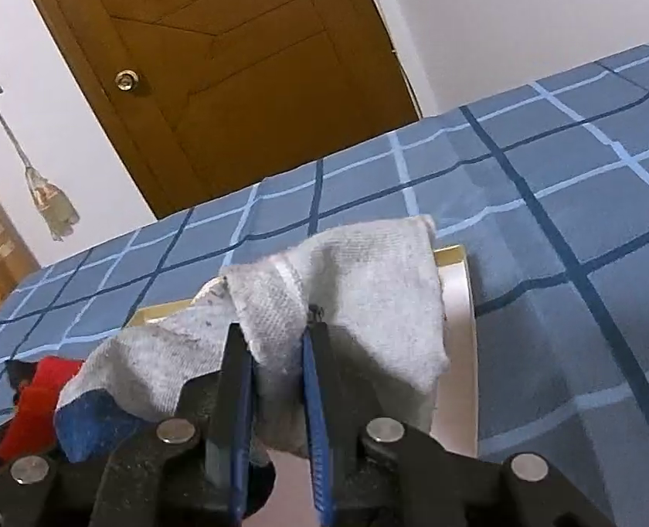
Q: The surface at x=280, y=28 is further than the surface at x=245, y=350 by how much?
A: 1.145 meters.
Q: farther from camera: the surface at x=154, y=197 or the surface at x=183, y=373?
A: The surface at x=154, y=197.
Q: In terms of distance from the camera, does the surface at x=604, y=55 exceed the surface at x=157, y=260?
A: Yes.
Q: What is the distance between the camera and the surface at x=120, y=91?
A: 1.198 meters.
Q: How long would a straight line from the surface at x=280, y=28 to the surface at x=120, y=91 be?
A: 0.499 meters.
